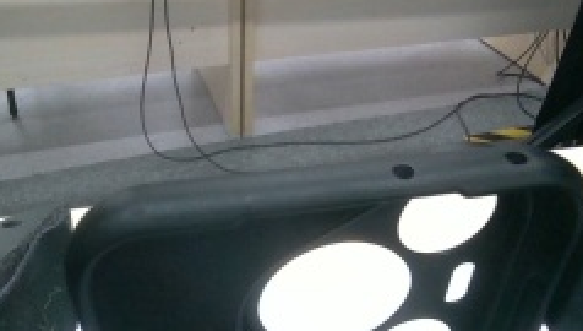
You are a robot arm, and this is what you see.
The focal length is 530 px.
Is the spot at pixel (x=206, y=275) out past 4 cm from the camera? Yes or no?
yes
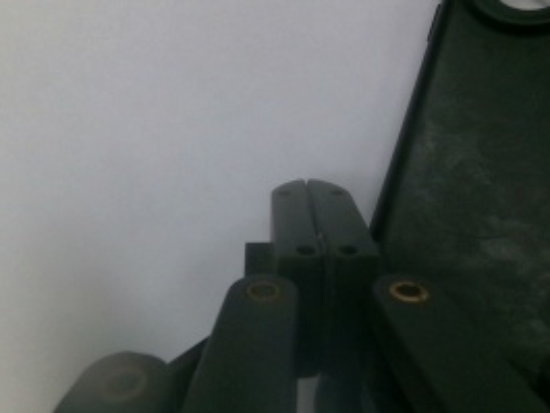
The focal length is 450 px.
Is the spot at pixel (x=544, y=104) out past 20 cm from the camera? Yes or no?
no
